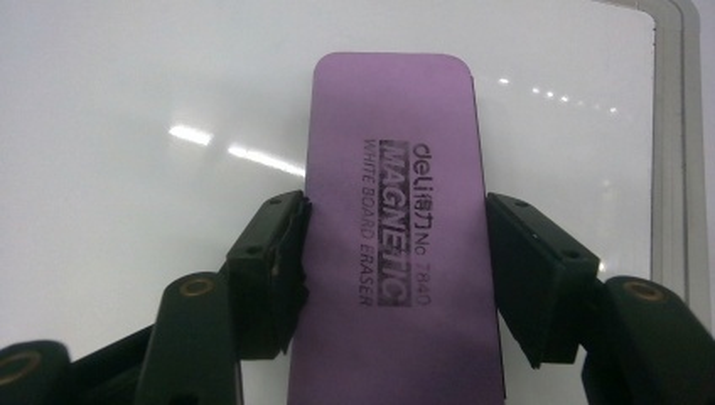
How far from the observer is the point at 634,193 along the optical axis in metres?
0.13

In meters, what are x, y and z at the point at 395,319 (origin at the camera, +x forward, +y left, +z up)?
(0.082, -0.009, -0.026)

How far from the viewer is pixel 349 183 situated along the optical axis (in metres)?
0.09

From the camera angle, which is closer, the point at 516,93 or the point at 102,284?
the point at 102,284

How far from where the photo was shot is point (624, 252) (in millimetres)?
126

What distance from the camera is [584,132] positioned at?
14.2cm

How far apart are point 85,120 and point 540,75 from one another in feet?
0.60

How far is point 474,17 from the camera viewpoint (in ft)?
0.53

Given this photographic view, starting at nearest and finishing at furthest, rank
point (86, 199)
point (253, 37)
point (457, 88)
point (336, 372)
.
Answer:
1. point (336, 372)
2. point (457, 88)
3. point (86, 199)
4. point (253, 37)

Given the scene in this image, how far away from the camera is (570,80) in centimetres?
15.0

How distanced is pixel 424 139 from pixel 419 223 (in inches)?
0.91

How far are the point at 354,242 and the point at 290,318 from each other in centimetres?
2.3

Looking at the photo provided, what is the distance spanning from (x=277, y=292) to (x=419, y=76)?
0.228 feet

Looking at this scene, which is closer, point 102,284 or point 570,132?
point 102,284

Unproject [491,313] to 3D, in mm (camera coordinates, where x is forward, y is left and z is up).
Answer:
(82, -30, -25)

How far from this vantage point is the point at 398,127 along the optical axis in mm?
98

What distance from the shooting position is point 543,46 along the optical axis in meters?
0.16

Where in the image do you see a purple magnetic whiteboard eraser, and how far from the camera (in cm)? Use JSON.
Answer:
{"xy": [397, 245], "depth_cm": 8.7}
